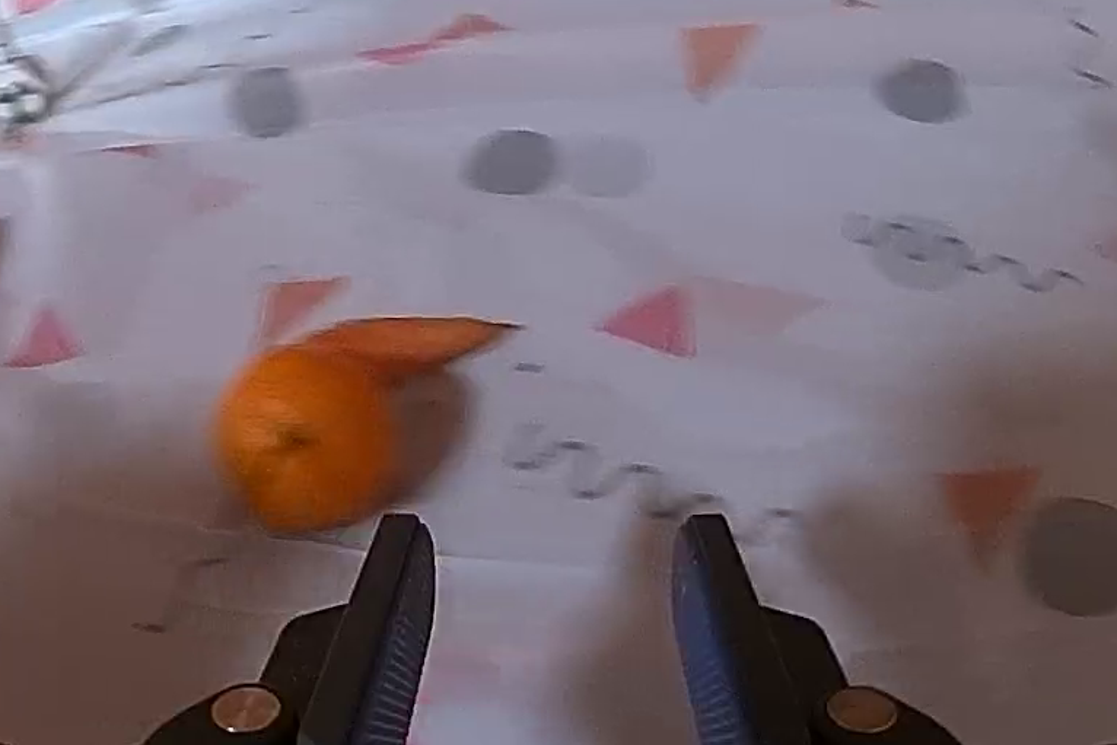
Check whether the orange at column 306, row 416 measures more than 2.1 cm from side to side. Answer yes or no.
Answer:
yes
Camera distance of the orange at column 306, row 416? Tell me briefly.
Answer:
From the lens, the orange at column 306, row 416 is about 179 mm away.
